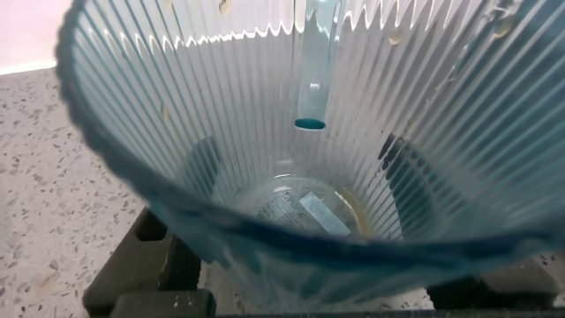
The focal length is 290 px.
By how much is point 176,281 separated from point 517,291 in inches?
3.02

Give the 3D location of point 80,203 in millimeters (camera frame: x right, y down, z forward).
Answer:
(-101, 24, 146)

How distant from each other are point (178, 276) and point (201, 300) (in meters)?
0.014

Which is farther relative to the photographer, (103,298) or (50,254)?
(50,254)

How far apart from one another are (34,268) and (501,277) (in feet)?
0.570

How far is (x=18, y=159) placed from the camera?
16.0cm

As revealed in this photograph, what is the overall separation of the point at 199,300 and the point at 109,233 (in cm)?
10.0

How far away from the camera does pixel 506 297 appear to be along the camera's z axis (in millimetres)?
61

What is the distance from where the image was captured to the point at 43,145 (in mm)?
166

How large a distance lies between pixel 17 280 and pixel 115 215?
0.149 ft

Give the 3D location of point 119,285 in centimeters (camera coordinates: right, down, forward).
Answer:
(-3.5, 2.8, 6.2)

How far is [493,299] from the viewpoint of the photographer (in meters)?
0.062

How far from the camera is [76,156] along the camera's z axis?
0.162 meters

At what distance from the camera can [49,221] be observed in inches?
5.51

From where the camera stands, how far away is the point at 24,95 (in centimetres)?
18.7

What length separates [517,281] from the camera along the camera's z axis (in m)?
0.061

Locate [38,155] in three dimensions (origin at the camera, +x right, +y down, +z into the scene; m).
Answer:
(-0.137, -0.002, 0.162)

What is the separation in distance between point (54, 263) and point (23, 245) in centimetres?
2.0

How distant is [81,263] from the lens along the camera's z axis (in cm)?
12.9

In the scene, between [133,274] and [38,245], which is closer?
[133,274]
